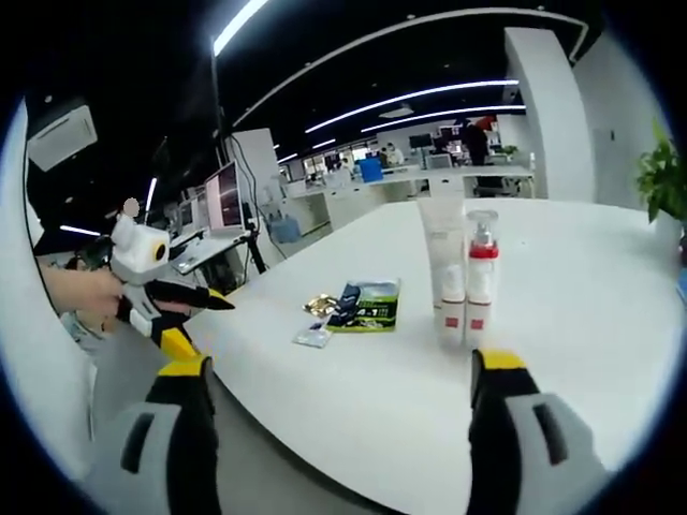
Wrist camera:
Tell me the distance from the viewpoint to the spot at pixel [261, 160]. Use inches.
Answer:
The distance from the camera to the spot at pixel [261, 160] is 165.2 inches.
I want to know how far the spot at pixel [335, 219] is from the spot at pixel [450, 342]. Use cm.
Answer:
The spot at pixel [335, 219] and the spot at pixel [450, 342] sit about 303.1 centimeters from each other.
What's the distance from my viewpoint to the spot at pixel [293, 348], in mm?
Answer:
The spot at pixel [293, 348] appears at a camera distance of 337 millimeters.
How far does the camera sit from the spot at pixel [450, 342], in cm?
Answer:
Seen from the camera, the spot at pixel [450, 342] lies at a depth of 24.7 centimeters.
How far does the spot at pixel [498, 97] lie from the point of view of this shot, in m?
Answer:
The spot at pixel [498, 97] has a depth from the camera of 3.321 meters.
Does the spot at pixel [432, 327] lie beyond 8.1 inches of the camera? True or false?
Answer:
true
